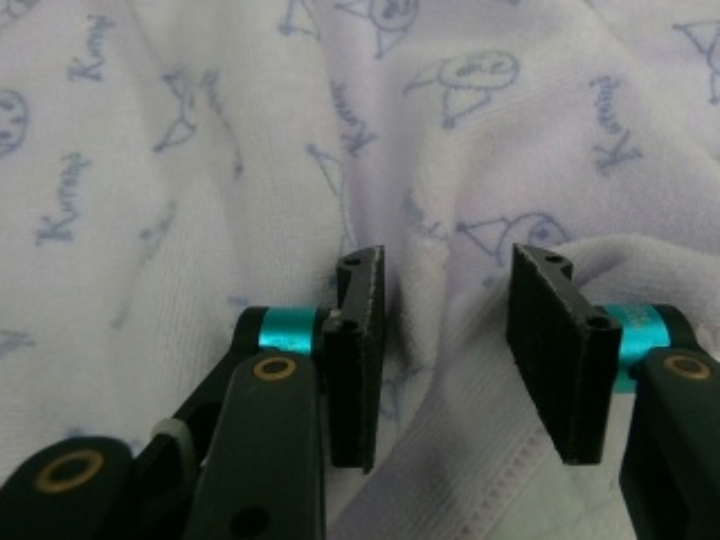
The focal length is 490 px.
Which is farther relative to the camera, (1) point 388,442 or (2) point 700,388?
(1) point 388,442

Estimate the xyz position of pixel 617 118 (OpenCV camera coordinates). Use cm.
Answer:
(5.6, -3.3, 10.3)

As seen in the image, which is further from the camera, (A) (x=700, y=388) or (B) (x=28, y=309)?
(B) (x=28, y=309)

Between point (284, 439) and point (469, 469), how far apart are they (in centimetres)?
4.1

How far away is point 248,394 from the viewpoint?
0.212ft

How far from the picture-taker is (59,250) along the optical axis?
103mm

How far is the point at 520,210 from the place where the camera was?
10.0 cm

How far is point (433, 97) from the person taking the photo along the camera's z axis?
110 mm

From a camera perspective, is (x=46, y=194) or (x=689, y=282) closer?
(x=689, y=282)

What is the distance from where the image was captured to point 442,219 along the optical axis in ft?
0.324

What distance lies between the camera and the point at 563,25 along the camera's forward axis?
111mm

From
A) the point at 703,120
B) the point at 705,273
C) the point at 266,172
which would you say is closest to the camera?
the point at 705,273

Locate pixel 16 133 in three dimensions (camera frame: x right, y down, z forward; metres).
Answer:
(-0.092, -0.037, 0.139)

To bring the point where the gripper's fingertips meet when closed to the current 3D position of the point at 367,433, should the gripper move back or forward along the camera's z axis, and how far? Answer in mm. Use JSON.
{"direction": "back", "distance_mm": 35}

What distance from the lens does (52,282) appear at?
10.1 cm

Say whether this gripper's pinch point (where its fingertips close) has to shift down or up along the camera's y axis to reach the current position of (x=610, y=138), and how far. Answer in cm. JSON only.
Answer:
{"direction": "up", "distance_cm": 3.5}

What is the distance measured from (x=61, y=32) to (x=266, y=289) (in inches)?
4.88

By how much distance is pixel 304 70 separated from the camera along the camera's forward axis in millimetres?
114

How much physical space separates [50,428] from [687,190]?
5.05 inches

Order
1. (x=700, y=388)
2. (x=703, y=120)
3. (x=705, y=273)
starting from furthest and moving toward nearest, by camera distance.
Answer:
(x=703, y=120) > (x=705, y=273) > (x=700, y=388)

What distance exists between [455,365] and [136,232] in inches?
2.78

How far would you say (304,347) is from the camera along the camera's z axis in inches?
3.11

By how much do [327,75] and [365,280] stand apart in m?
0.060

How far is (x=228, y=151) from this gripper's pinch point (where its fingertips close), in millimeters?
57

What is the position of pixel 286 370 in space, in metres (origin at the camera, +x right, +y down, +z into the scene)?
(-0.010, 0.014, 0.070)

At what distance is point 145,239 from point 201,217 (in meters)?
0.012

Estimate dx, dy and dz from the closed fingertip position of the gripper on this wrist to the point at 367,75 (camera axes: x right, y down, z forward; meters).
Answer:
(-0.015, -0.056, 0.012)
